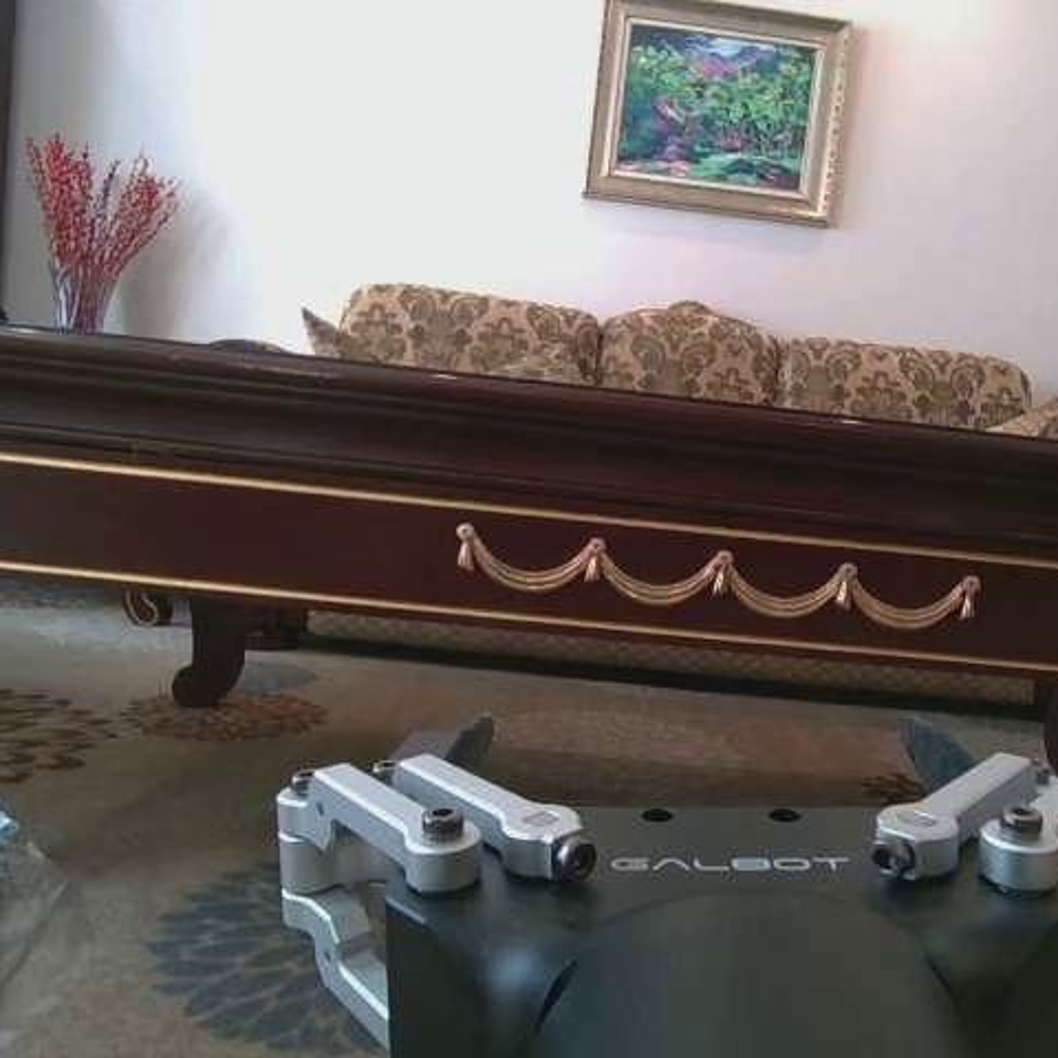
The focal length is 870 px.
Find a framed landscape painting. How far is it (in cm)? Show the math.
Pixel: (719, 109)
Opposite edges: (598, 93), (841, 122)
Size in pixels = √((841 − 598)² + (122 − 93)²) = 245 px
Actual size ≈ 78.1 cm
Distance from the camera = focal length × actual size / size in pixels = 870 × 78.1 / 245 = 277.3 cm
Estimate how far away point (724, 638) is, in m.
0.745
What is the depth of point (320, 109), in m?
2.698
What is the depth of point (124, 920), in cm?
76.5
